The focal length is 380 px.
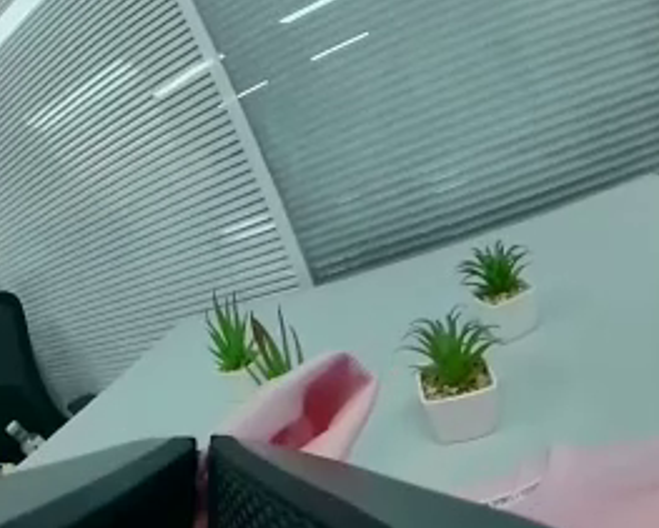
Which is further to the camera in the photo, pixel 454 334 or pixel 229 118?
pixel 229 118

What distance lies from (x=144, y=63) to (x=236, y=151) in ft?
0.994

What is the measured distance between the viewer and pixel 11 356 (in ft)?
2.750

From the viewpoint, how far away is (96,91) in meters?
0.738

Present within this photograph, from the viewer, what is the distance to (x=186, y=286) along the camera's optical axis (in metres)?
0.868

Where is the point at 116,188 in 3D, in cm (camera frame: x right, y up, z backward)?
(-50.9, 18.8, -80.9)

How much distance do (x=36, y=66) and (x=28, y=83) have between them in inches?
2.20

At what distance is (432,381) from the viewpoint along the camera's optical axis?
11.14 inches

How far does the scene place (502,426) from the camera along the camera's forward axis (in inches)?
10.63

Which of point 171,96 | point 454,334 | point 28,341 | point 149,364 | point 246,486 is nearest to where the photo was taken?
point 246,486

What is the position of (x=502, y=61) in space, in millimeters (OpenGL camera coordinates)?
(338, 364, -667)

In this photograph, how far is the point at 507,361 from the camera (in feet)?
1.122

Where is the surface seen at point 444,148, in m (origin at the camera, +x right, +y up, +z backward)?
(0.224, 0.214, -0.727)

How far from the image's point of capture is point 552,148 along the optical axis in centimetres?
70.4

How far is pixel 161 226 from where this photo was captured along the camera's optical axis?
826 millimetres

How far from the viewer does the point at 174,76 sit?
71.7cm

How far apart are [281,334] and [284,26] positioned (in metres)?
0.588

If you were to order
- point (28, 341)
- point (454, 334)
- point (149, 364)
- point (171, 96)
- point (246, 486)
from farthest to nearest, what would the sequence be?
point (28, 341) > point (171, 96) > point (149, 364) > point (454, 334) > point (246, 486)

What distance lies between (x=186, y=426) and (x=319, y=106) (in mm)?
616

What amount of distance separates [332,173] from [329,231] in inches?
4.65

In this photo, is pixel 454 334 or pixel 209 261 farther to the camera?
pixel 209 261

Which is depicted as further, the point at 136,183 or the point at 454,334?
the point at 136,183

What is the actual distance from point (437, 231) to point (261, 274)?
0.377 m
